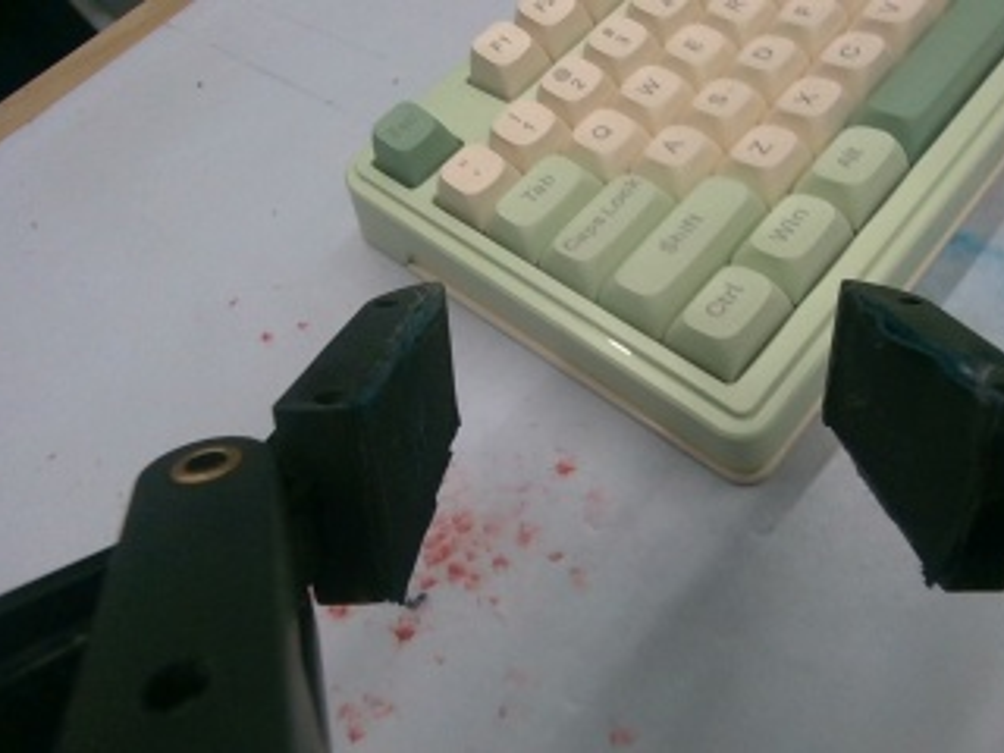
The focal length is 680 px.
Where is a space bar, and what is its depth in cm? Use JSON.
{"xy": [917, 101], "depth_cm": 15.5}
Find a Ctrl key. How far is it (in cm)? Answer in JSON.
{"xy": [412, 139], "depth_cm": 17.8}
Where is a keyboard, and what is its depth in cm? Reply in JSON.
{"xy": [676, 161], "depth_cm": 16.0}
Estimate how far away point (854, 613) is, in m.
0.130
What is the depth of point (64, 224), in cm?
26.5
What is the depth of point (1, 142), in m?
0.313
